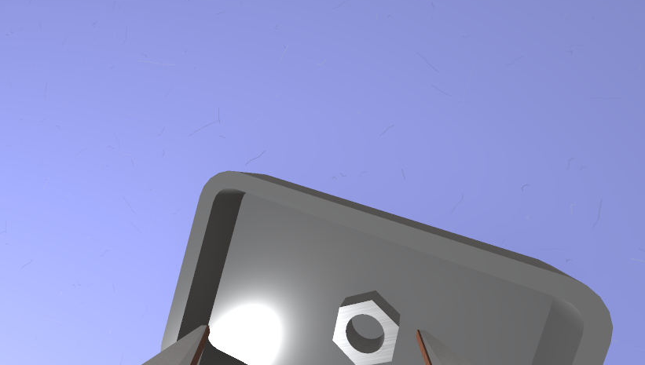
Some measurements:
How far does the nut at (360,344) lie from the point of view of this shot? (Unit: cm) 14.1
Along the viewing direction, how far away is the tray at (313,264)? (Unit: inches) 6.1
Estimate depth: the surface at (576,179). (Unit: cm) 12.9
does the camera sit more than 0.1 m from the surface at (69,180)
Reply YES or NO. YES.
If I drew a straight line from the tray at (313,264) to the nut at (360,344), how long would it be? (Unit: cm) 4.1
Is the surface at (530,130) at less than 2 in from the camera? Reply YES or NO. NO.
